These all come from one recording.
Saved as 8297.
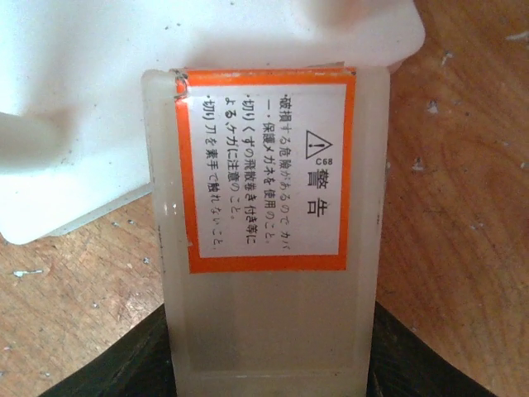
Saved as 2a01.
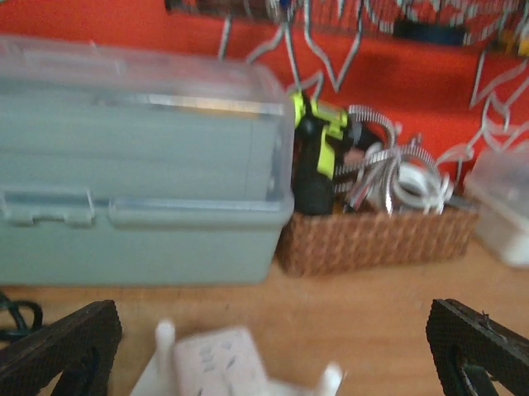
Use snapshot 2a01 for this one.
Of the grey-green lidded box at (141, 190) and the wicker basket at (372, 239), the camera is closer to the grey-green lidded box.
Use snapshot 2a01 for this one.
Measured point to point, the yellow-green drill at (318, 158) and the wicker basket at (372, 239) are 117 millimeters apart.
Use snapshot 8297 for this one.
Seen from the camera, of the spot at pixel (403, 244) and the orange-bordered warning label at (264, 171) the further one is the spot at pixel (403, 244).
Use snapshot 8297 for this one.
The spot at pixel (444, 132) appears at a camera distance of 95 millimeters.
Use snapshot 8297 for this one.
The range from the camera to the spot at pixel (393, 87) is 94 millimeters.
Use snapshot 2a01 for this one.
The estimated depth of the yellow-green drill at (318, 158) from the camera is 394 millimeters.
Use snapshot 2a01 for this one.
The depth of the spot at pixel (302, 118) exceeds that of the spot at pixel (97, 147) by 163 millimeters.
